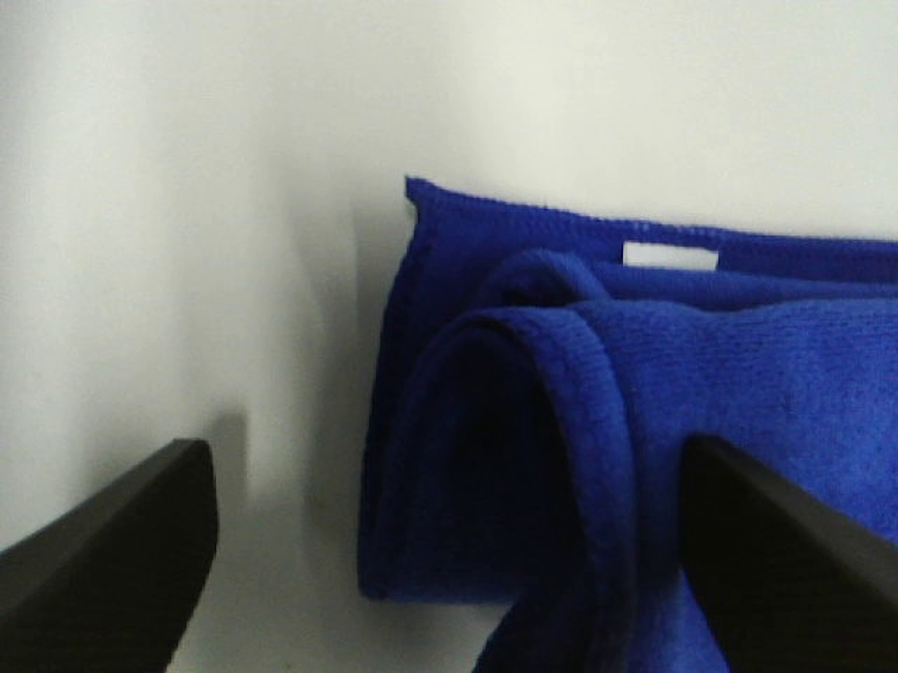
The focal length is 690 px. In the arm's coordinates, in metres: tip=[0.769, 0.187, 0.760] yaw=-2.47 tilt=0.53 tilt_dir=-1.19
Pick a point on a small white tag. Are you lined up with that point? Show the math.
Small white tag: pixel (669, 254)
Where the gripper would land: (429, 477)
Gap right in the picture ≈ 0.065 m
Gap up in the picture ≈ 0.053 m
Picture right, in the arm's axes = (cos(yaw), sin(yaw)) = (cos(-2.47), sin(-2.47)) = (-0.783, -0.622)
Picture up, in the arm's axes = (-sin(yaw), cos(yaw)) = (0.622, -0.783)
Move = gap right × picture right + gap up × picture up = 0.065 × (-0.783, -0.622) + 0.053 × (0.622, -0.783) = (-0.018, -0.082) m
Goal = tip + move = (0.769, 0.187) + (-0.018, -0.082) = (0.751, 0.105) m
Distance to move = √((-0.018)² + (-0.082)²) = 0.084 m
Lined up (within 0.02 m)? 0.084 ≥ 0.02, so no
